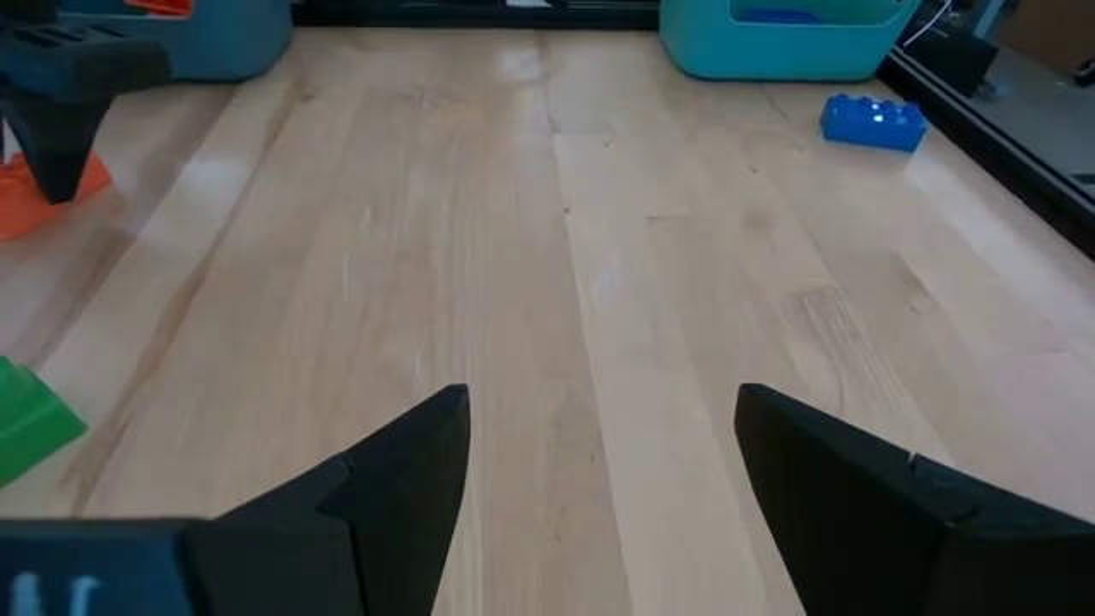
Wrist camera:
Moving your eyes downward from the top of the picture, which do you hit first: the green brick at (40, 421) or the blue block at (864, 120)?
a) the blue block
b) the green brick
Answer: a) the blue block
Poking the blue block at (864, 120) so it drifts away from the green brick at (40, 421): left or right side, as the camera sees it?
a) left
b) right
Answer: a) left
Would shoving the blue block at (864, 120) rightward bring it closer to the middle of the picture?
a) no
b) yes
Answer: a) no
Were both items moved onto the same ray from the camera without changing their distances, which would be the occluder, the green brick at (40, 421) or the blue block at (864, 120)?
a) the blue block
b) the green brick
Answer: b) the green brick
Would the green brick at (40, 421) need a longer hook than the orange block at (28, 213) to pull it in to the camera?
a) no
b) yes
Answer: a) no
